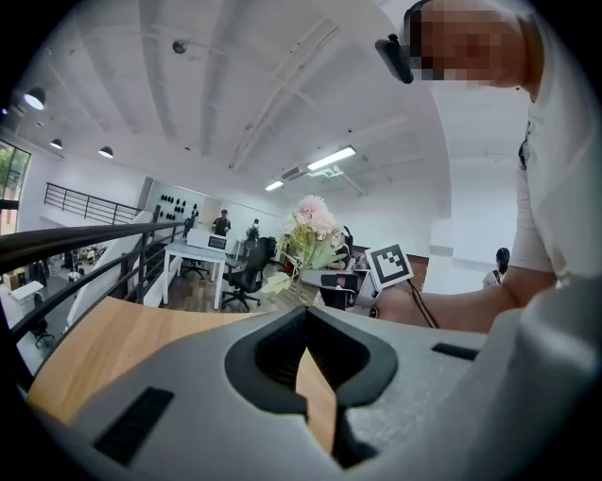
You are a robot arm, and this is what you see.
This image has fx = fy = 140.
Query: is pixel column 255, row 153 further away than 2 metres from cam
Yes or no?
Result: Yes.
Query: Give me the range from the camera to pixel column 320, row 248. [m]
Result: 0.26 metres.
Query: What's the depth of pixel column 282, row 189 in this frame (m)?
Result: 5.39 metres.
Query: I'd like the distance from the camera to pixel column 421, row 166. [m]
Result: 2.13 metres.
